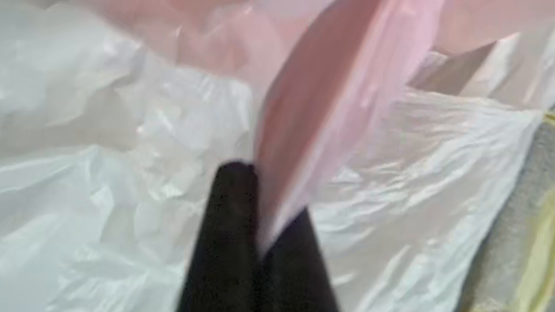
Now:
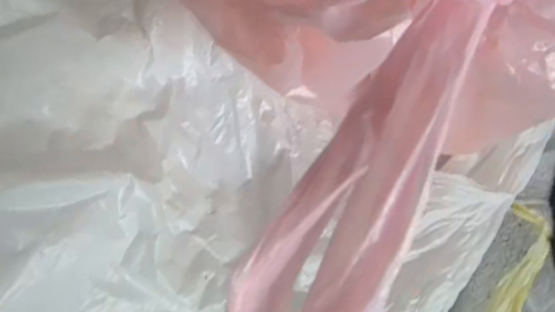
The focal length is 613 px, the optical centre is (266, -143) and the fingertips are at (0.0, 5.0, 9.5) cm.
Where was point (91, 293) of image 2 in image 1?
[67, 275]
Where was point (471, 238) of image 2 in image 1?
[497, 163]
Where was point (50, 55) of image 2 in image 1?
out of view
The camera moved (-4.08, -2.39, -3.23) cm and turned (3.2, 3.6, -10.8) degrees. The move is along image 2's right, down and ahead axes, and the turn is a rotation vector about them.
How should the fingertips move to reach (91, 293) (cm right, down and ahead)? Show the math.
Same point in image 1: (67, 275)
Lens distortion: small
With the camera's turn undone = (67, 275) rotated by (-3.2, -3.6, 10.8) degrees = (-69, 287)
Parallax in x = -69 - 91 = -160 px
Pixels from centre = -69 - 266 = -335 px
Depth = (focal length * move right - pixels from centre * move ahead) / parallax = (613 * (-4.08) - (-335) * (-3.23)) / (-160) = (-2501.04 - 1082.05) / (-160) = -3583.09 / (-160) = 22.4 cm
Right of the camera: about -6.4 cm
Down from the camera: about 14.9 cm
Offset = (right, down, depth) - fingertips = (-6.4, 14.9, 22.4) - (0.0, 5.0, 9.5) = (-6.4, 9.9, 12.9) cm
Between the fingers? no
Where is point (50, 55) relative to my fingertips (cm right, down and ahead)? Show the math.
Same point in image 1: out of view, so can't triangulate
Depth by eye: about 24.7 cm
Right of the camera: about -8.7 cm
Down from the camera: about 7.5 cm
Offset = (right, down, depth) - fingertips = (-8.7, 7.5, 24.7) - (0.0, 5.0, 9.5) = (-8.7, 2.5, 15.2) cm
Between the fingers? no
